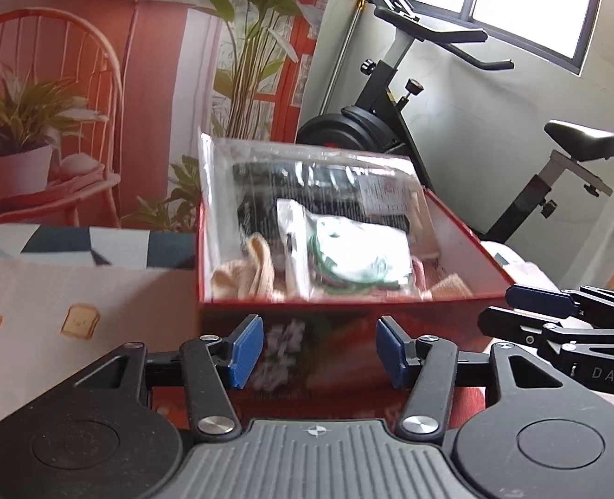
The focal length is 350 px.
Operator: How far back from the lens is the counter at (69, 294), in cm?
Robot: Approximately 32.9 centimetres.
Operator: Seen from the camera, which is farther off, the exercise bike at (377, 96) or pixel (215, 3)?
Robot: The exercise bike at (377, 96).
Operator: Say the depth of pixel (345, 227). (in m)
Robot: Approximately 0.359 metres.
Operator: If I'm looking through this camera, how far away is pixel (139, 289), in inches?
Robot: Approximately 14.5 inches.
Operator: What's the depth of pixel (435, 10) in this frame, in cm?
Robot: Approximately 111.0 centimetres.
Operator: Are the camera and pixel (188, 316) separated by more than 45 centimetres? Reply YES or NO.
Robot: NO.
